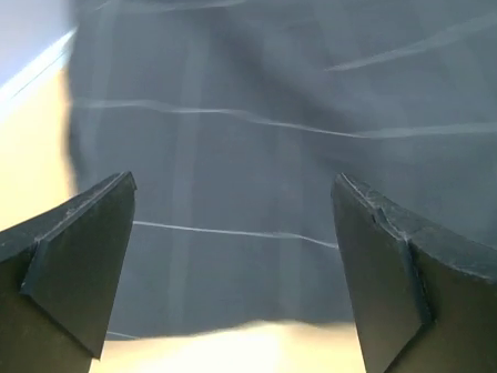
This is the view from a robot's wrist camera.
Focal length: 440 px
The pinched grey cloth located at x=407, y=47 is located 11.3 inches from the end effector's fingertips.
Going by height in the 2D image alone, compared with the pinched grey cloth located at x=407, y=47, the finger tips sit lower.
